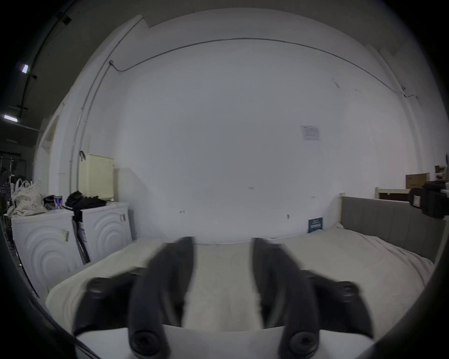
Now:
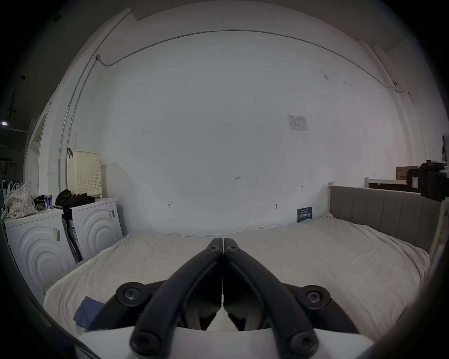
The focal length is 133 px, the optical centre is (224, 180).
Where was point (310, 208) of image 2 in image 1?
[321, 219]
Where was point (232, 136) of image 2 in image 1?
[246, 146]
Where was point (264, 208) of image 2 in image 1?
[276, 218]
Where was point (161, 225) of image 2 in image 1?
[172, 231]
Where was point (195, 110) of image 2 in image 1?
[209, 119]
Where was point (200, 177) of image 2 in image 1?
[213, 186]
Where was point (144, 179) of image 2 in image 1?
[156, 185]
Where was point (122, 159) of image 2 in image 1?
[134, 164]
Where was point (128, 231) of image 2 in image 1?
[138, 236]
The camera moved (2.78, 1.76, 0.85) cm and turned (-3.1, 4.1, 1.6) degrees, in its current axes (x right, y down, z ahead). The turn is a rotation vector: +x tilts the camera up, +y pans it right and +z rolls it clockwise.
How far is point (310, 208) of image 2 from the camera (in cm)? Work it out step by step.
Match in image 1: (321, 219)
Lens distortion: too large to triangulate
Depth ≈ 113.1 cm
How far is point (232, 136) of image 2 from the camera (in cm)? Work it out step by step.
Match in image 1: (246, 146)
Lens distortion: small
Corrected for the turn = (246, 146) rotated by (3.1, -4.1, -1.6) degrees = (236, 138)
Disparity in x = 236 − 232 = 4 px, too small to triangulate
Depth ≈ 113.7 cm
